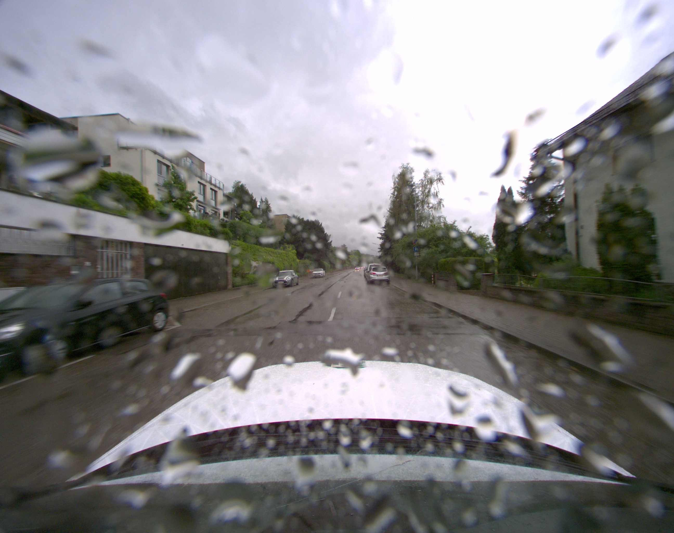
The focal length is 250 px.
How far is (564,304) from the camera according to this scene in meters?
6.94

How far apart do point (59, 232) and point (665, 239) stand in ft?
63.3

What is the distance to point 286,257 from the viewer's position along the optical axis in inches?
1578

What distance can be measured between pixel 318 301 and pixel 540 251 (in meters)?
13.4

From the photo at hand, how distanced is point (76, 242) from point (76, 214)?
3.07ft

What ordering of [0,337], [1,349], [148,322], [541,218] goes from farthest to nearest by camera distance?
[541,218]
[148,322]
[1,349]
[0,337]

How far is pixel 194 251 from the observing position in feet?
49.2

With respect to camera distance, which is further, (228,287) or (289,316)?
(228,287)

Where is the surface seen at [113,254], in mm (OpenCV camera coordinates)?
(-9571, -419, 10578)

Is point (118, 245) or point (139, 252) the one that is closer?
point (118, 245)

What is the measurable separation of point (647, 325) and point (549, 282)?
359cm

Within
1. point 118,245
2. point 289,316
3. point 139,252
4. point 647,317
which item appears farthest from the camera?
point 139,252

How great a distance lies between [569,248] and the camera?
37.0 ft

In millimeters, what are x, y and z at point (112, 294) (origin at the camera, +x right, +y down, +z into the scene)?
(-5962, 751, 6553)

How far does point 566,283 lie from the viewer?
7.31m

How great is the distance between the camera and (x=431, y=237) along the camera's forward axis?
69.3ft

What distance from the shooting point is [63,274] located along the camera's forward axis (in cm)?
813

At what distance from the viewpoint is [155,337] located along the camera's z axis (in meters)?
6.13

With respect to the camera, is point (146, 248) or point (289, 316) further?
point (146, 248)

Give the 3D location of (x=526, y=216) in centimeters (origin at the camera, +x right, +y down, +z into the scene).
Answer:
(1152, -297, 1575)

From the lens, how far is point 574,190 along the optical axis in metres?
11.0

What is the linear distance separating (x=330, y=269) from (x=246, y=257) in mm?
52628

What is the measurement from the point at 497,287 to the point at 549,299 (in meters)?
2.63
